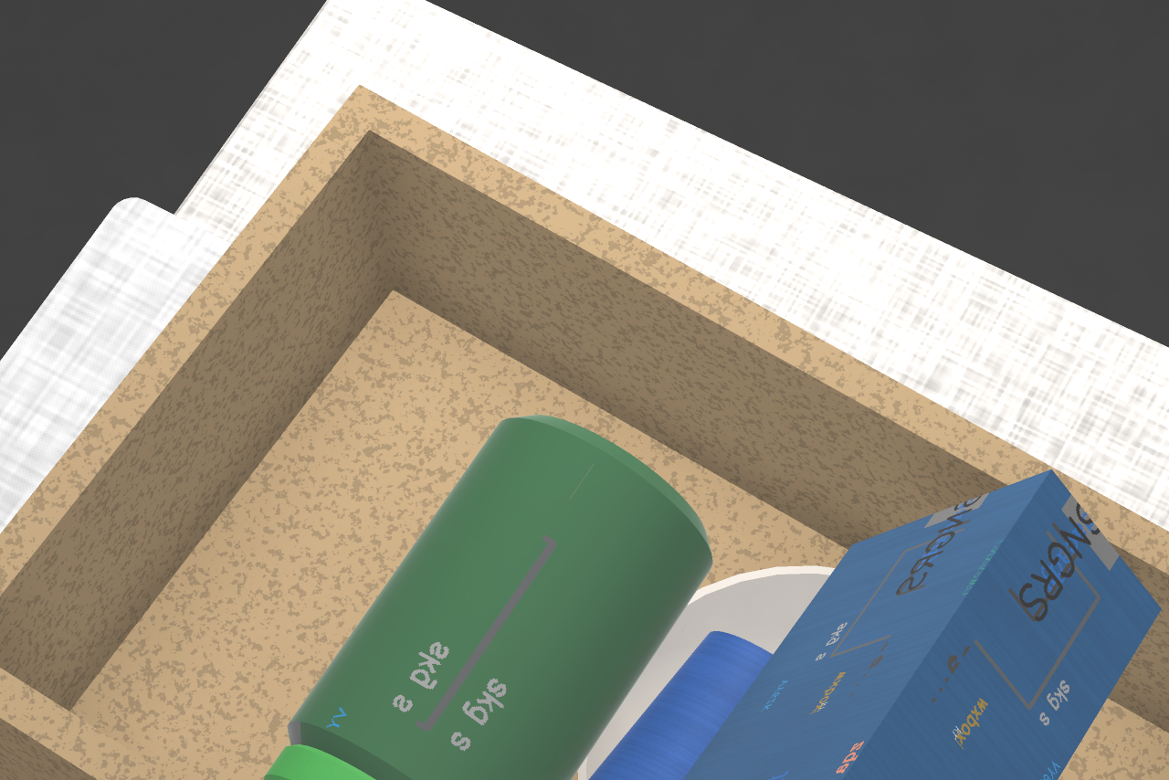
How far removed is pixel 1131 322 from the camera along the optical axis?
226.2 centimetres

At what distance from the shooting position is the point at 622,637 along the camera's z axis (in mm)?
1009

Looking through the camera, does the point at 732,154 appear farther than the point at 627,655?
Yes

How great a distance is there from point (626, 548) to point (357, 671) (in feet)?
0.304

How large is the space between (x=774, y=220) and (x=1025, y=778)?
0.343 m

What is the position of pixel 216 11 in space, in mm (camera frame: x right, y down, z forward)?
(-276, -284, 2397)

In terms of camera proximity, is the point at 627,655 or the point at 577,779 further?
the point at 577,779

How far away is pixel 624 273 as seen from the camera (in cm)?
110.0

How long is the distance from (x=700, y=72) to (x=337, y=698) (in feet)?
4.658

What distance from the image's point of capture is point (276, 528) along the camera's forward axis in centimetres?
118.6

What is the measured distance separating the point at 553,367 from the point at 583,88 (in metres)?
0.135

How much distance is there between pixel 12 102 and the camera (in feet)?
7.754

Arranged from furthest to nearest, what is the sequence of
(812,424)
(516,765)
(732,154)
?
(732,154)
(812,424)
(516,765)

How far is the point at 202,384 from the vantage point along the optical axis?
1.109 m

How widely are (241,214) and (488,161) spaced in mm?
166

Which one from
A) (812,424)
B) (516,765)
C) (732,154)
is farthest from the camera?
(732,154)

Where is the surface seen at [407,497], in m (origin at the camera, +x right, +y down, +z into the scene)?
(-0.066, 0.040, 1.191)

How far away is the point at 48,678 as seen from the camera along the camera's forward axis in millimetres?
1121

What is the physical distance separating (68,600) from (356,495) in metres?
0.134

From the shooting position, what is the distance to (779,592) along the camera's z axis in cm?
114.2

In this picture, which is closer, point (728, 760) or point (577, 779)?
point (728, 760)

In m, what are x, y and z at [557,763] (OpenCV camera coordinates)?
(-0.008, 0.117, 1.001)

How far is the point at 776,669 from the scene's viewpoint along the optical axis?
3.376ft
